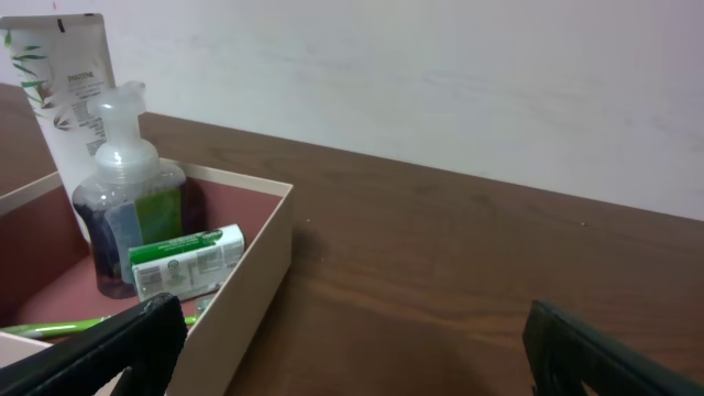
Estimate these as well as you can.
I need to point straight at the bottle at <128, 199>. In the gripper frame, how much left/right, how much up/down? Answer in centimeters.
Go 16 centimeters left and 4 centimeters down.
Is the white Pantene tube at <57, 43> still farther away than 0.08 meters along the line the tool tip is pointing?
yes
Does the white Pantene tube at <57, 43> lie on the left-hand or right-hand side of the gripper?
From what I can see, left.
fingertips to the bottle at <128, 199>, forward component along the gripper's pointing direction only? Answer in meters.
Roughly 0.16 meters ahead of the tips.
